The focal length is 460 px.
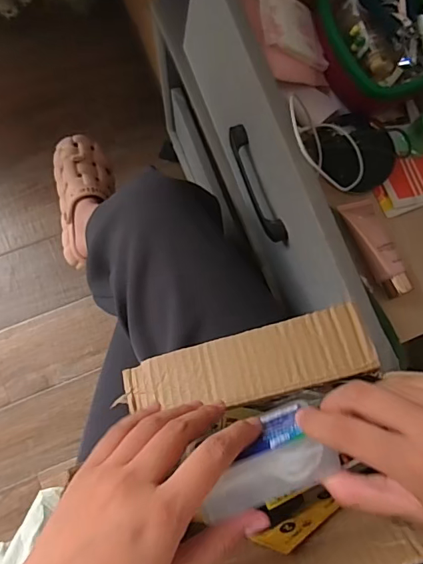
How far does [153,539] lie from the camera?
205mm

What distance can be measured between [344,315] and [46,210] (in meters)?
0.854

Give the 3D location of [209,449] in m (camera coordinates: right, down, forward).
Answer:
(-0.001, 0.084, 0.227)

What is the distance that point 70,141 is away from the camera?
839mm

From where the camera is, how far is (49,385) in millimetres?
953

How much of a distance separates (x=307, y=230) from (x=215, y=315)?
0.115 meters

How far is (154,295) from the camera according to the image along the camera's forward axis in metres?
0.422

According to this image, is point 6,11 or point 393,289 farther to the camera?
point 6,11

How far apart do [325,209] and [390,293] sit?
5.74 inches

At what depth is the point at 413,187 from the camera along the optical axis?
1.791 ft

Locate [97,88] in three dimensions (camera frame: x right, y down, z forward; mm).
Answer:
(-250, -426, 1026)

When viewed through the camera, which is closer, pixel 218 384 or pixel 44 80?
pixel 218 384

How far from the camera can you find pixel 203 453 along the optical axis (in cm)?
22.5

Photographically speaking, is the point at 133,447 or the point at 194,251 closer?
the point at 133,447

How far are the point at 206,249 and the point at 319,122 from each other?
21.4cm

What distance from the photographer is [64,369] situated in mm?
956

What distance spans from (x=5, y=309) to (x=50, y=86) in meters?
0.488

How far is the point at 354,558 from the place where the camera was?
0.261 meters

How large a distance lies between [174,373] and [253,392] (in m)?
0.058

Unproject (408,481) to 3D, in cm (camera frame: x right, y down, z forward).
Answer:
(8.9, 9.1, 20.2)

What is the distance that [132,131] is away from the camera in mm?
1058

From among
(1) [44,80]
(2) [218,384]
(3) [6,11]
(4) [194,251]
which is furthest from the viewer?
(1) [44,80]

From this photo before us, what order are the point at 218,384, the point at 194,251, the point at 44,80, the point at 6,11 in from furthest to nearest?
the point at 44,80, the point at 6,11, the point at 194,251, the point at 218,384
